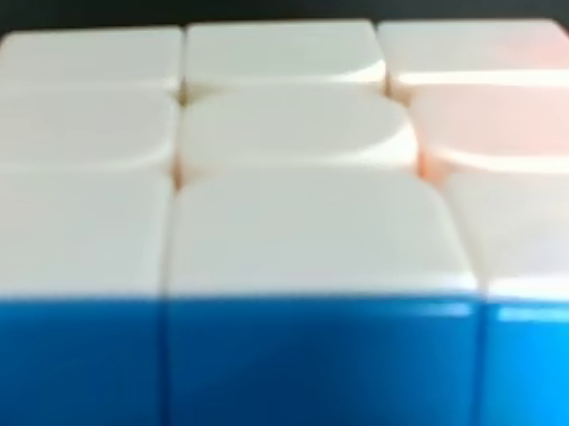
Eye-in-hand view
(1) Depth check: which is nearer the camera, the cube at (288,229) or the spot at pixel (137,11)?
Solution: the cube at (288,229)
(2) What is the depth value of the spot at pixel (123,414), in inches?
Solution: 3.1 inches
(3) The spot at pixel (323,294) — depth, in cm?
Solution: 7.6 centimetres
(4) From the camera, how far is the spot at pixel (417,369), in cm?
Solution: 7.8 centimetres
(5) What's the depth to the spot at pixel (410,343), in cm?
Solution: 7.7 centimetres
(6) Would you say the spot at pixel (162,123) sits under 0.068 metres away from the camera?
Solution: no
